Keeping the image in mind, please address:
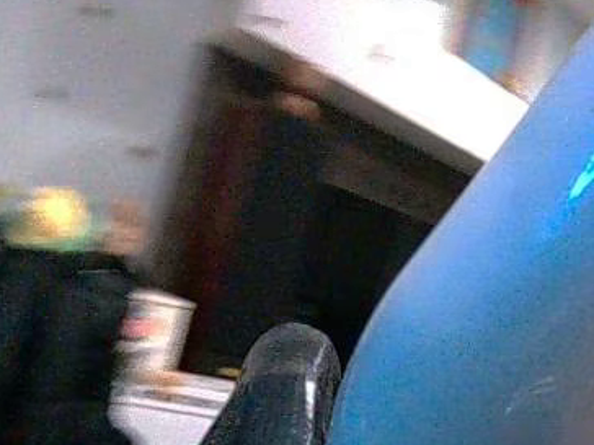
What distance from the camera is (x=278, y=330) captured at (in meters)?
0.09

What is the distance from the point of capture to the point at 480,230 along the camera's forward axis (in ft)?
0.20

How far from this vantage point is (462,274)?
0.06m

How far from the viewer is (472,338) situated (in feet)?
0.18

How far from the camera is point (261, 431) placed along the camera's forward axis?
0.07m

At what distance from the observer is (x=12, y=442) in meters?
0.69
